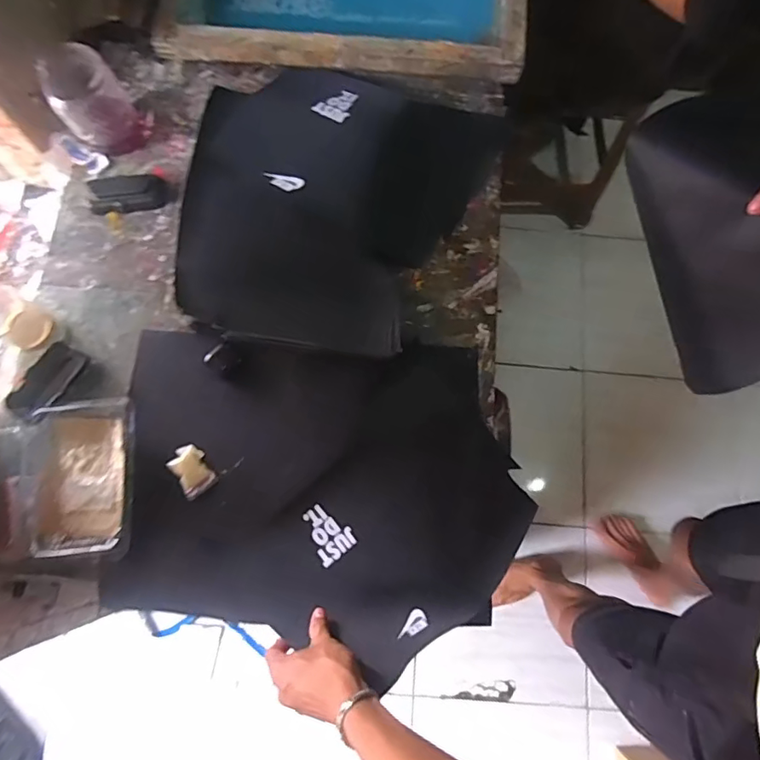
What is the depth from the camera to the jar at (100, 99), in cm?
72.9
